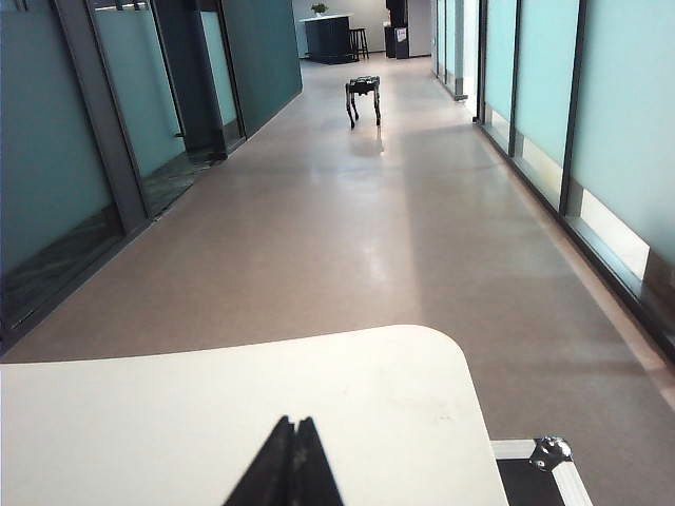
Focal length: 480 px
measured depth of point column 62, row 235 (metres): 2.32
point column 104, row 210 vs the dog at column 363, row 85 farther: dog at column 363, row 85
estimated depth of point column 478, row 174 (metres): 3.08
shallower of point column 454, row 17 and point column 605, row 66: point column 605, row 66
camera proximity point column 238, row 430 vs point column 306, row 57: point column 238, row 430
